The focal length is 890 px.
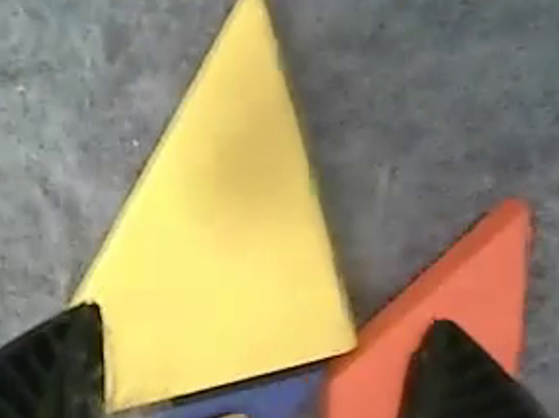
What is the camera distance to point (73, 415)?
0.112 m

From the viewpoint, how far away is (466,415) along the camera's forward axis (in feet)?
0.358

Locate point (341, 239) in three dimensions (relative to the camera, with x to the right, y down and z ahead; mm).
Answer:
(11, 6, 169)

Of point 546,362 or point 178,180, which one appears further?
point 546,362

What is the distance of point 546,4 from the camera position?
0.159 m

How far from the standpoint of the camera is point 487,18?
0.521 ft

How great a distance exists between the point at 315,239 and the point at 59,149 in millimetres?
49

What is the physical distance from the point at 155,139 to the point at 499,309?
69mm

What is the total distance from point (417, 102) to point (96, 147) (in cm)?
5.7

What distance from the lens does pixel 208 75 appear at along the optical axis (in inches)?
5.91

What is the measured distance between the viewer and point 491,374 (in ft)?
0.384

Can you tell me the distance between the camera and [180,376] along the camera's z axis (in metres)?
0.167

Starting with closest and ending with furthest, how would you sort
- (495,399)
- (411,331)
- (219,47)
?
(495,399), (219,47), (411,331)

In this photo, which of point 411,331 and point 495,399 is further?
point 411,331

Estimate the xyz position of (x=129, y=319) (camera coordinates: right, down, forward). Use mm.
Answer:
(-27, 20, 162)

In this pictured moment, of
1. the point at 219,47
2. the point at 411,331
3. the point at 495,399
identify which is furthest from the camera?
the point at 411,331

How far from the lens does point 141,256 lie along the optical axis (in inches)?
6.26

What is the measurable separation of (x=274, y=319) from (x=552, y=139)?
2.32 inches

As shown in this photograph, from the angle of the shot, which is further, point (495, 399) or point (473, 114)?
point (473, 114)

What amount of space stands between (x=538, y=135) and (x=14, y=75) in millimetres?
94

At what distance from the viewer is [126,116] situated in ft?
0.509

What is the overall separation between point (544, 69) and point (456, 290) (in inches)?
1.64

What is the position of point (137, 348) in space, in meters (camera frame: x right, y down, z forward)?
(-0.026, 0.026, 0.164)
